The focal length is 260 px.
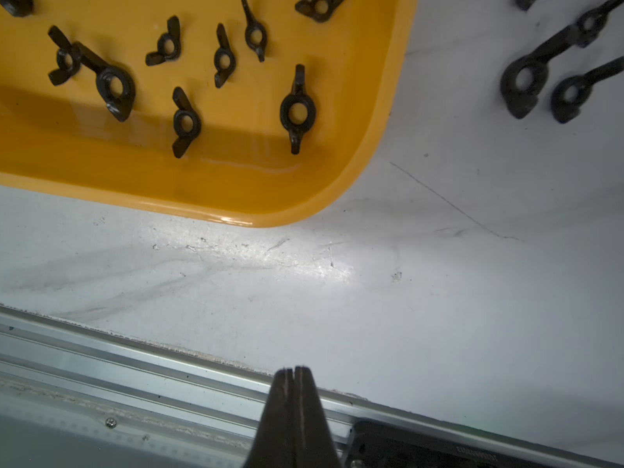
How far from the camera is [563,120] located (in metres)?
0.15

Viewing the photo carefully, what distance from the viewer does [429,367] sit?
7.97 inches

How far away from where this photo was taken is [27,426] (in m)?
0.22

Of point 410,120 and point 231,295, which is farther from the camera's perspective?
point 231,295

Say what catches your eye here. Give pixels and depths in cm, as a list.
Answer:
- aluminium rail [50, 343]: 20.4 cm

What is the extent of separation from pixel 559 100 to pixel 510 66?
0.105 feet

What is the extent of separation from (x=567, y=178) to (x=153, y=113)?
0.825ft

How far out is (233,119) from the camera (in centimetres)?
15.4

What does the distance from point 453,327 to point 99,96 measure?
0.27 metres

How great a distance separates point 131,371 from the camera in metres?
0.21

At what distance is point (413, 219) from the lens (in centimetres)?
17.4

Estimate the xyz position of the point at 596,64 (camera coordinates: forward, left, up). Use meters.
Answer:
(0.151, -0.152, 0.085)

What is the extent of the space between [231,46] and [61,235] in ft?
0.56

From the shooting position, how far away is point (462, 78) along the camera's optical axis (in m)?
0.15

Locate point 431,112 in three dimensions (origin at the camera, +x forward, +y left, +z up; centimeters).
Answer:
(15.7, -6.9, 6.6)

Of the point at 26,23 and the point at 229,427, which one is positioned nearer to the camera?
the point at 26,23

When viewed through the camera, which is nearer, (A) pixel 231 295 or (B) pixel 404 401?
(A) pixel 231 295

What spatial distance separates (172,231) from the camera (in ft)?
0.58
